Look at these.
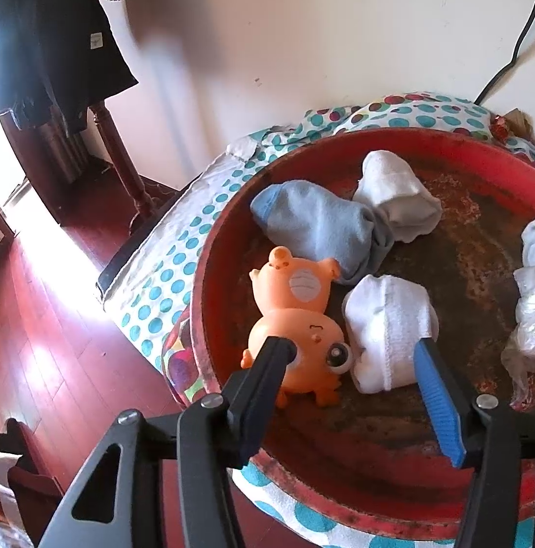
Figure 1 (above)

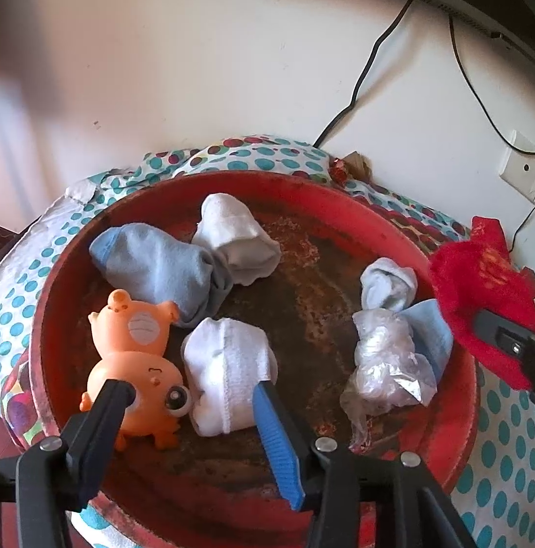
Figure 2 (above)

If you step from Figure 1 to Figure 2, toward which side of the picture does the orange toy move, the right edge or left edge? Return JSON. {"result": "left edge"}
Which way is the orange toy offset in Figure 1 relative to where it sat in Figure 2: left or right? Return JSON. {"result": "right"}
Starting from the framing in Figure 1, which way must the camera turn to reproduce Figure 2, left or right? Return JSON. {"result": "right"}
